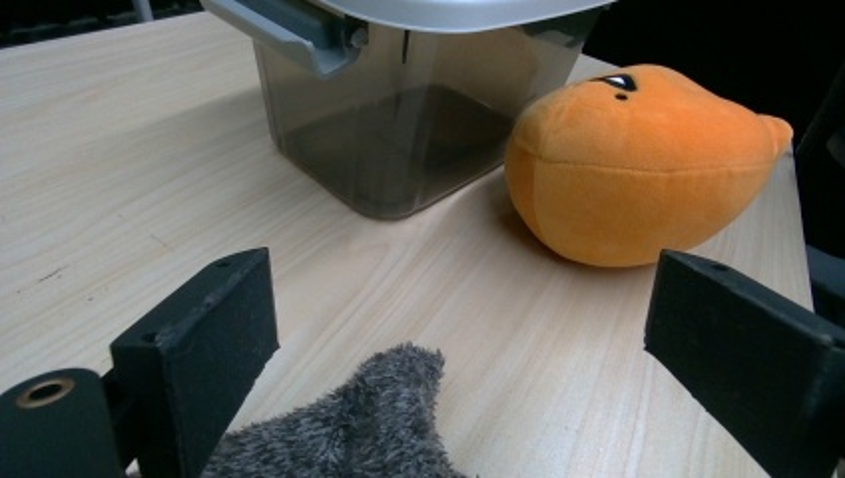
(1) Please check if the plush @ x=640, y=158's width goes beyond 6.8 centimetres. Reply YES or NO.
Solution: YES.
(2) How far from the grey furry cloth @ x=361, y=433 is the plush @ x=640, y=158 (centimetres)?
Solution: Around 16.5 centimetres.
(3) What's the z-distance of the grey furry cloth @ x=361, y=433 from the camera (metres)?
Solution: Around 0.148 metres.
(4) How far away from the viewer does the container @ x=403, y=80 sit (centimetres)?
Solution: Around 19.1 centimetres.
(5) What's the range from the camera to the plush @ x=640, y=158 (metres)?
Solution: Around 0.196 metres.
